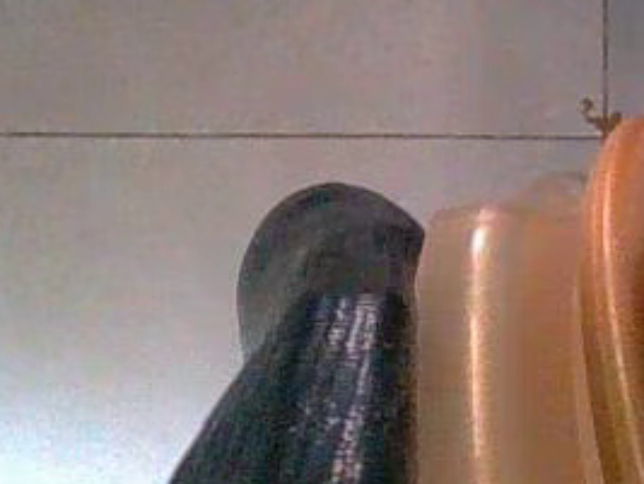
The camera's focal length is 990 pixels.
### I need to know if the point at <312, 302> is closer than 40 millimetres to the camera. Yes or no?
no

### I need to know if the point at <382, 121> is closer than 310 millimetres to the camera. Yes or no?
no

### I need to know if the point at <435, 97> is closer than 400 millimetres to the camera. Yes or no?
no

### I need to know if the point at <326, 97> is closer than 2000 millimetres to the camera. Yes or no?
yes

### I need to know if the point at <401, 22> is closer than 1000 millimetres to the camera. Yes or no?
yes

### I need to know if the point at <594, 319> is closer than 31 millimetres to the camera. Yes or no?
no

